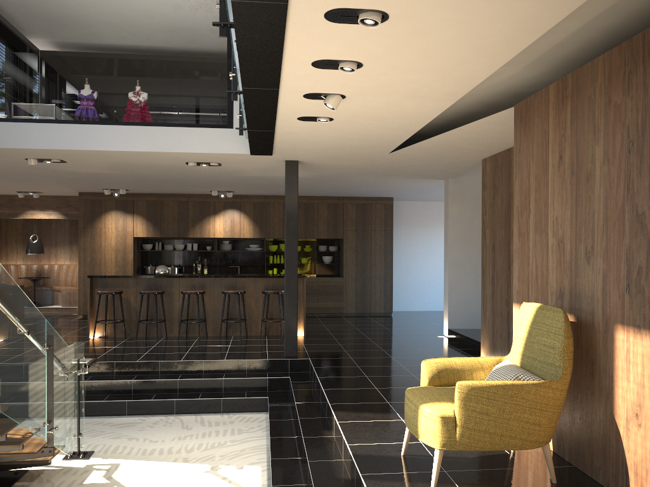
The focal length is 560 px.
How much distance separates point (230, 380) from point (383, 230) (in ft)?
21.4

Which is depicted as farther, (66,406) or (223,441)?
(223,441)

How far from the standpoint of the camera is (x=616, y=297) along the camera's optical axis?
3.37 meters

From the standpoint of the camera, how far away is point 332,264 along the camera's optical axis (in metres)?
13.5

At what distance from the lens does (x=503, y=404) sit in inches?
132

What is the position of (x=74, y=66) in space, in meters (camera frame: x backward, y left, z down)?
(-29.65, 13.19, -9.72)

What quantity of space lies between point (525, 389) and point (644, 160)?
1474mm

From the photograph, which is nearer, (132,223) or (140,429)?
(140,429)

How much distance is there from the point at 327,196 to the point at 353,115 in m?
7.52

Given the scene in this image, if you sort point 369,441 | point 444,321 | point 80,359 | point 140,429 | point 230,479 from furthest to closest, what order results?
point 444,321 > point 140,429 > point 80,359 > point 230,479 > point 369,441

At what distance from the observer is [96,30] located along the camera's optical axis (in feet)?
93.6

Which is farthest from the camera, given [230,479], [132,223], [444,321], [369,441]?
[132,223]

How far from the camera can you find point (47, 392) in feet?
15.5

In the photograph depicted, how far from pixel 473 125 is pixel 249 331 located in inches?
220

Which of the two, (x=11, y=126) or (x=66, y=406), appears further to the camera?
(x=11, y=126)

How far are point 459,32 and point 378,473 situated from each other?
2.77 m

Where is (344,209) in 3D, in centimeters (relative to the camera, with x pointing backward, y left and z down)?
(-1272, -45, -94)

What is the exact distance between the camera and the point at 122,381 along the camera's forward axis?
7.04 meters

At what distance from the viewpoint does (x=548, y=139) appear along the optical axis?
13.7ft

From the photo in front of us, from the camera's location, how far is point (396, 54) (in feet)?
11.6

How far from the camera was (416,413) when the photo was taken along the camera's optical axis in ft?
11.7

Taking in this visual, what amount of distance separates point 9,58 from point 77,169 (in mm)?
25021

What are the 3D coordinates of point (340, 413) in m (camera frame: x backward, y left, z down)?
(-5.04, -0.14, 1.45)
